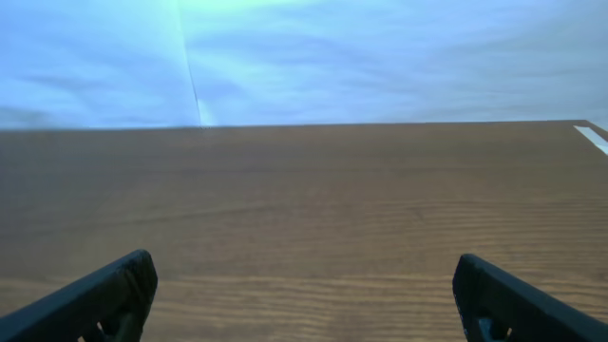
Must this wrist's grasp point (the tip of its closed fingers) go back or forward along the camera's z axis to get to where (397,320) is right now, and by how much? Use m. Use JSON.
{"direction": "forward", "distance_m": 0.190}

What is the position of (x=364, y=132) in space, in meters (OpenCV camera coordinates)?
(0.116, -0.082, 0.603)

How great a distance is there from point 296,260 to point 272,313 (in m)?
0.068

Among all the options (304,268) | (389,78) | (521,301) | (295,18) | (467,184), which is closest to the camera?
(521,301)

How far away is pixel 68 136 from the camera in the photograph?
0.634 meters

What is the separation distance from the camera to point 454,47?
0.548m

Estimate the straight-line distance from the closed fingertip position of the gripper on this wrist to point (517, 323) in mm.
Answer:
56

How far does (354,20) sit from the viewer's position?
0.531 meters

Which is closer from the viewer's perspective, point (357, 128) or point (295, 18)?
point (295, 18)

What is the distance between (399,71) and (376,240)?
351 mm

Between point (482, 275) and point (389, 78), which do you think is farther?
point (389, 78)

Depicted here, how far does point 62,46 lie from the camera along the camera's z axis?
56.8cm

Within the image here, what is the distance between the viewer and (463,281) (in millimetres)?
92

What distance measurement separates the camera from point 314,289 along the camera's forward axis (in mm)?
318

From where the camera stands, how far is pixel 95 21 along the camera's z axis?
544 millimetres

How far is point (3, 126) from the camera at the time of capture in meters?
0.664

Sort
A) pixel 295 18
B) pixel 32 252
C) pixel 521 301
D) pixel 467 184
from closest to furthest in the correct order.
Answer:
pixel 521 301 < pixel 32 252 < pixel 467 184 < pixel 295 18

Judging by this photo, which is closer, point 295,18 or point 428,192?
point 428,192

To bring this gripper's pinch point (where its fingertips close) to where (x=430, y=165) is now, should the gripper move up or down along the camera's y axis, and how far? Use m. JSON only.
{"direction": "up", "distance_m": 0.043}

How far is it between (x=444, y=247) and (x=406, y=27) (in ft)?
1.253

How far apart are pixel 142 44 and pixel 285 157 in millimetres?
337

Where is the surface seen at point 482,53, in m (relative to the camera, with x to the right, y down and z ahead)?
(0.318, -0.217, 0.551)

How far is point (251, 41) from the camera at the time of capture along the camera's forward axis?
555 millimetres

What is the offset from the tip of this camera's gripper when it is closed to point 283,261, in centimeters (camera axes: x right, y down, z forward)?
(-2.4, 6.9, 25.2)

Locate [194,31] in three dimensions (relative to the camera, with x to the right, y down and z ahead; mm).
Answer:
(-196, -255, 549)

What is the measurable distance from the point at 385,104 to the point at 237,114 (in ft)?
0.976

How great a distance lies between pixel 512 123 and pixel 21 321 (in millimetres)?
737
